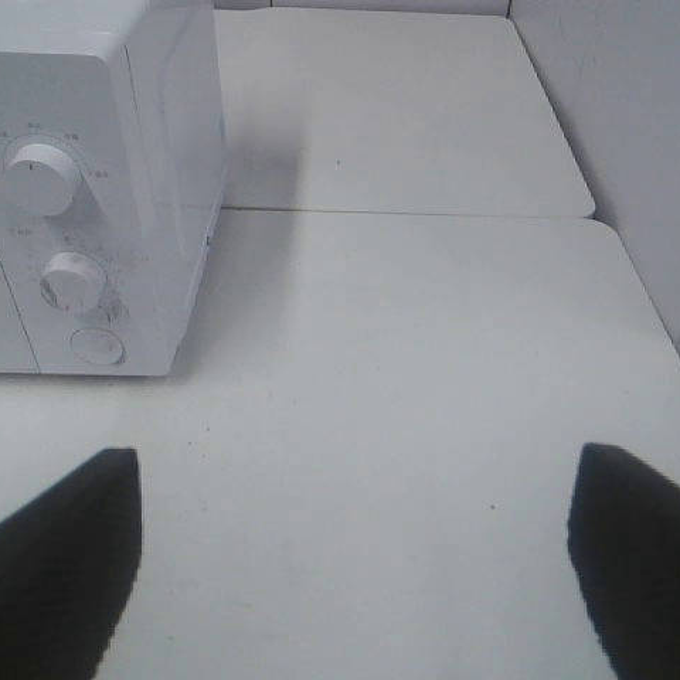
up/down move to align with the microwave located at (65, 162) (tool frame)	up by 9 millimeters
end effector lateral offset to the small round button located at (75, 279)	left by 166 millimeters
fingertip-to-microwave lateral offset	left by 155 millimeters
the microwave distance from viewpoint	395 millimeters
